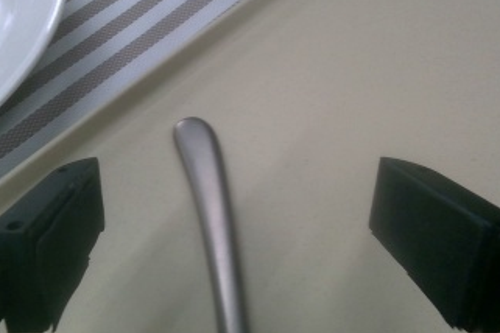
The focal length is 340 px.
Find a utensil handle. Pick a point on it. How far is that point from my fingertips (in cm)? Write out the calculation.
Where the fingertips would meet: at (231, 176), depth ≈ 11.4 cm
Utensil handle: at (211, 224), depth ≈ 13.7 cm
Ahead = object depth − fingertip depth = 13.7 − 11.4 = 2.3 cm
Right of the fingertips ≈ -0.6 cm
Down from the fingertips ≈ 2.1 cm
Straight-line distance = √(ahead² + right² + down²) = √(2.3² + (-0.6)² + 2.1²) = 3.2 cm
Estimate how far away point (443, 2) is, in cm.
19.3
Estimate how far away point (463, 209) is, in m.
0.066
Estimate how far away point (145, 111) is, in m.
0.161
